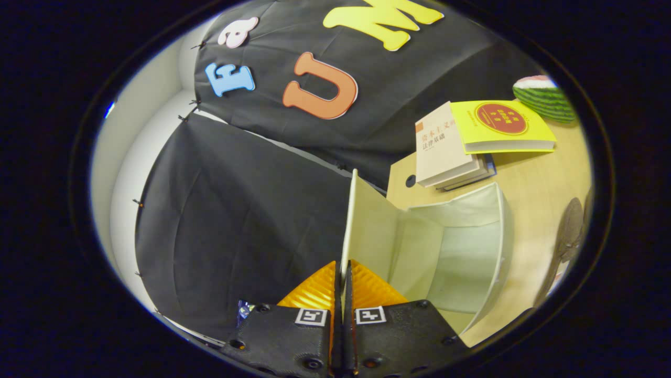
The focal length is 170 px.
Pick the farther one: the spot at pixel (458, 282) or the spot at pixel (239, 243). The spot at pixel (239, 243)
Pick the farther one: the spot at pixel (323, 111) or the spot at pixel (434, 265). The spot at pixel (323, 111)
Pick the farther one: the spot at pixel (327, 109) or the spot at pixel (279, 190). The spot at pixel (279, 190)
